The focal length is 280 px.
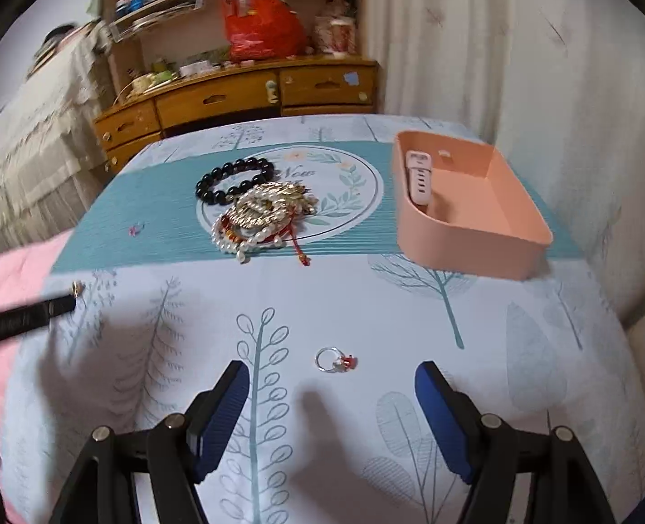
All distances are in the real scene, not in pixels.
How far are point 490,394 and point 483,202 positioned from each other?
0.215 m

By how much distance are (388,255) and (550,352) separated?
0.503 feet

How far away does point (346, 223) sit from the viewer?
0.247 metres

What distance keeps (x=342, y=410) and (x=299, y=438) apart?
0.095ft

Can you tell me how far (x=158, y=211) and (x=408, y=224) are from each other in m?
0.275

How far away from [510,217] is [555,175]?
5.34 inches

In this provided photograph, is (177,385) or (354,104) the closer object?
(177,385)

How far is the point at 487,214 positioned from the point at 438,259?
116mm

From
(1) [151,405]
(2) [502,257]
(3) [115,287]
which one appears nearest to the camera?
(1) [151,405]

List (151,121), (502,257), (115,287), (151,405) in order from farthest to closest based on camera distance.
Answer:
1. (151,121)
2. (115,287)
3. (502,257)
4. (151,405)

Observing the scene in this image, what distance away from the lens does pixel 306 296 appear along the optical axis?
193mm

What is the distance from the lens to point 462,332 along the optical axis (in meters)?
0.167

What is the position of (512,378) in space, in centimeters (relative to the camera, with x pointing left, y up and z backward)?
(-12.6, -7.4, -14.0)

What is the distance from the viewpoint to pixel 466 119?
0.492 meters

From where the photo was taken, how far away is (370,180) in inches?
11.66

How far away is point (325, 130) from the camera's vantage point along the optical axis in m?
0.412

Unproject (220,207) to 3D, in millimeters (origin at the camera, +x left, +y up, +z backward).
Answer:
(108, 59, -276)

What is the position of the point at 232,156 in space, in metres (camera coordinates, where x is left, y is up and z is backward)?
(0.128, 0.152, -0.363)

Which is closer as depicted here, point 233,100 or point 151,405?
point 151,405

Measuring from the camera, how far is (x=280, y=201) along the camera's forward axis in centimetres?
24.1

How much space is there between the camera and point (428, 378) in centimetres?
9.5

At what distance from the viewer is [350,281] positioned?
20.0cm

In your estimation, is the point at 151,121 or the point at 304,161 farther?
the point at 151,121
